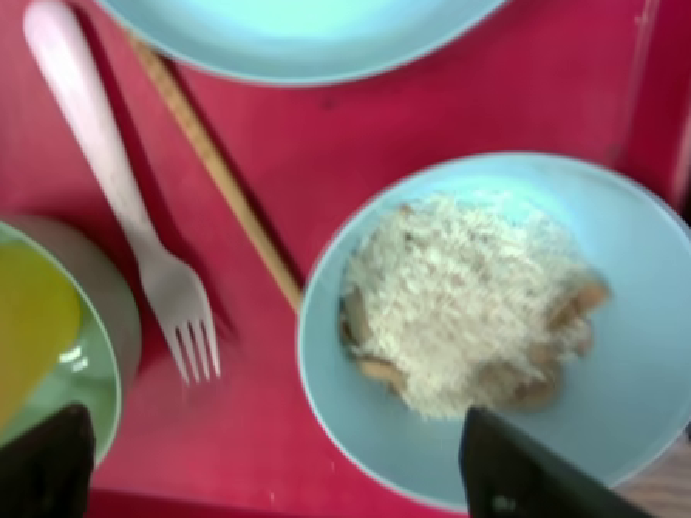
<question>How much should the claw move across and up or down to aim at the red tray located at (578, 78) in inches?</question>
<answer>right 4.0 and up 2.1</answer>
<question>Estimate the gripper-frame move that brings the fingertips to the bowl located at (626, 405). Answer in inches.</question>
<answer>right 4.7, down 1.9 and forward 2.4</answer>
